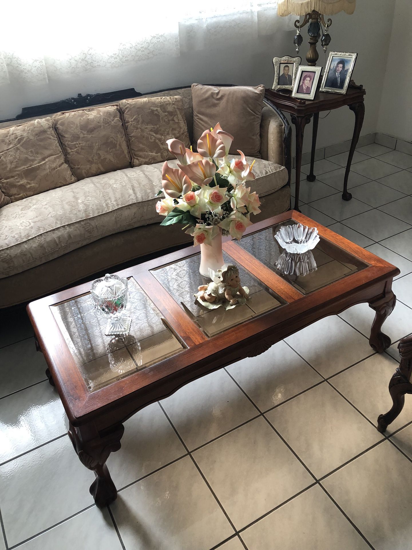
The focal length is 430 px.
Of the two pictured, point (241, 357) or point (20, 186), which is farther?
point (20, 186)

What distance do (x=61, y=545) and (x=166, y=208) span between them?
3.57ft

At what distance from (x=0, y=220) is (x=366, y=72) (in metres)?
3.03

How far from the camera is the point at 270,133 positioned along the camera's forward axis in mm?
2484

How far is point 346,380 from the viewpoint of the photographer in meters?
1.71

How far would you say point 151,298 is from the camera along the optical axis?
5.03ft

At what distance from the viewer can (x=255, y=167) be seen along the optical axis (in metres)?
2.39

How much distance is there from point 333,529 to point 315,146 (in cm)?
262

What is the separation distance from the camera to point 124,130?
2480 mm

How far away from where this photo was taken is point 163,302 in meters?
1.51

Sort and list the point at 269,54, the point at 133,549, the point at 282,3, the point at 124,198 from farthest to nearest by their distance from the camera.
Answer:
the point at 269,54
the point at 282,3
the point at 124,198
the point at 133,549

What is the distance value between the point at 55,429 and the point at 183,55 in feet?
7.74

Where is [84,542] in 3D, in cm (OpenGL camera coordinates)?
(-36, -80, -129)

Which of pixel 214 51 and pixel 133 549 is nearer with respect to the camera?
pixel 133 549

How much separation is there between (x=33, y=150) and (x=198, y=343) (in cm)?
152

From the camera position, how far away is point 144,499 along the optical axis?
1374mm

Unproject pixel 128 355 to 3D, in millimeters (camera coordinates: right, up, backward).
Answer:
(-243, -251, -1341)

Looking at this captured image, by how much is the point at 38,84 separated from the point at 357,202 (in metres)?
2.12

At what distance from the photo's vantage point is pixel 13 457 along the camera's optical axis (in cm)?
153

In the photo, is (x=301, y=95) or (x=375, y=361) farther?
(x=301, y=95)

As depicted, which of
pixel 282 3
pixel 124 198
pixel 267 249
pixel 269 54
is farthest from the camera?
pixel 269 54

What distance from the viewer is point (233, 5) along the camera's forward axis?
9.00 feet

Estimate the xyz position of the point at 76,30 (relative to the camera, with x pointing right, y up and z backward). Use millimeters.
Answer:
(-719, 1351, -2383)
